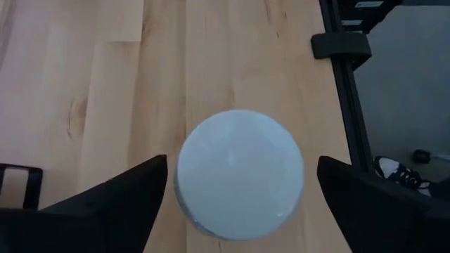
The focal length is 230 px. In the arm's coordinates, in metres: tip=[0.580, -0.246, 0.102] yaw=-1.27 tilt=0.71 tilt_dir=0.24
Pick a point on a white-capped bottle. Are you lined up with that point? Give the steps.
White-capped bottle: pixel (240, 173)
Where the gripper would land if lowered straight down: (247, 168)
Error right in the image ≈ -0.006 m
Error up in the image ≈ -0.006 m
Image right, in the arm's axes = (cos(yaw), sin(yaw)) = (cos(-1.27), sin(-1.27)) = (0.296, -0.955)
Image up, in the arm's axes = (-sin(yaw), cos(yaw)) = (0.955, 0.296)
Move = error right * image right + error up * image up = -0.006 * (0.296, -0.955) + (-0.006) * (0.955, 0.296) = (-0.008, 0.004) m
New position = tip + move = (0.580, -0.246) + (-0.008, 0.004) = (0.572, -0.242) m
Length of the move = sqrt((-0.008)^2 + 0.004^2) = 0.009 m
Lined up (within 0.02 m)? 0.009 < 0.02, so yes
